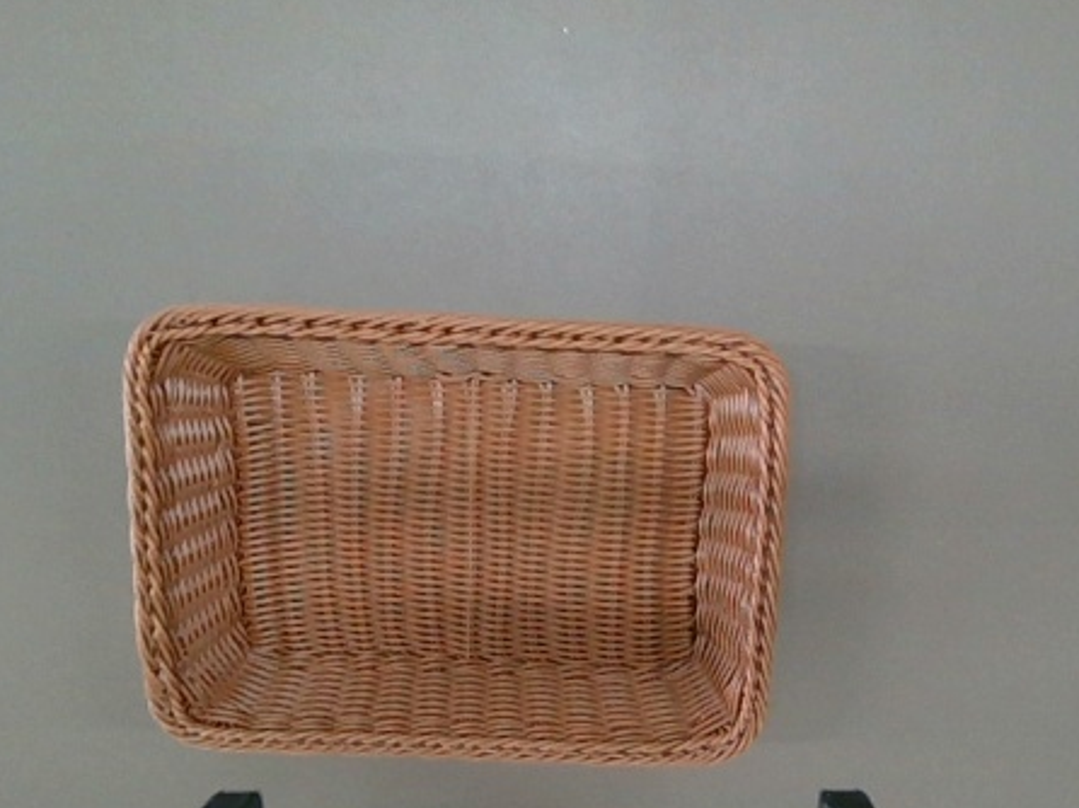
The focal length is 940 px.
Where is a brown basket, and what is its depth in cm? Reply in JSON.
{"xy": [431, 533], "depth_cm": 54.6}
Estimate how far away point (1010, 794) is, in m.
0.586
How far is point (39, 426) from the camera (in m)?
0.529
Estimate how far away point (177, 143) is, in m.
0.506
